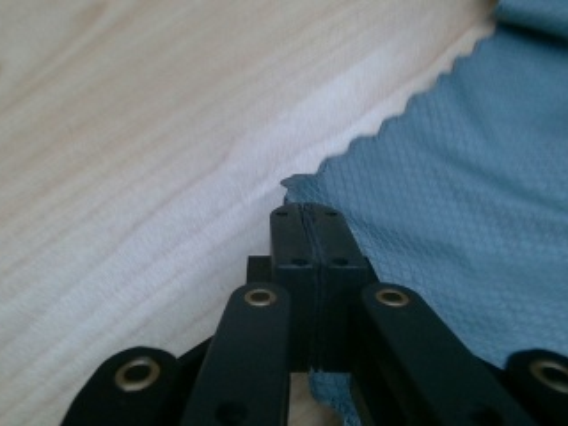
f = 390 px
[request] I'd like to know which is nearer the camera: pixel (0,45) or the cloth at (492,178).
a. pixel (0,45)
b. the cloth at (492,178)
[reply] b.
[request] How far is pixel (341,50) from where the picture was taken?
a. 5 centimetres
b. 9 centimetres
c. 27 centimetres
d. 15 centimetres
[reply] d.
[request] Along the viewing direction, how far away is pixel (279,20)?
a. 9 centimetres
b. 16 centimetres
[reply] b.
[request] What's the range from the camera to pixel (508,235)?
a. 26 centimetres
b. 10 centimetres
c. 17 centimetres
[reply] b.
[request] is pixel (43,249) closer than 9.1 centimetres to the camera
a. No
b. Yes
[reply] a.
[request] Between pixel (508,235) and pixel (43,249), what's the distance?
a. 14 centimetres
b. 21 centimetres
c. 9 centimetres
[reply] a.
